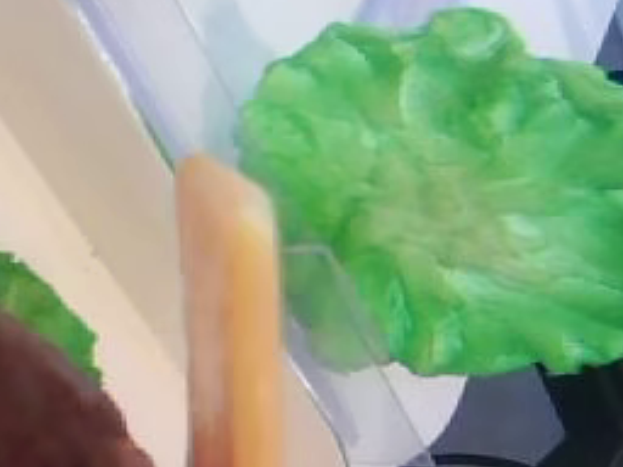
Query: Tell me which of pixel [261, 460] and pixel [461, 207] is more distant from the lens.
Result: pixel [461, 207]
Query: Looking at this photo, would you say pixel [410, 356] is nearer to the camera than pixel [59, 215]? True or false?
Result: false
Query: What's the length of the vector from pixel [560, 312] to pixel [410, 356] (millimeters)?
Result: about 44 mm
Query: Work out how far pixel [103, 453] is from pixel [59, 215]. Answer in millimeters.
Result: about 68 mm
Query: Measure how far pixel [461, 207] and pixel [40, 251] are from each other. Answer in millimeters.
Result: about 102 mm
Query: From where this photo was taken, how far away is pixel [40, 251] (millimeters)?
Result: about 231 mm
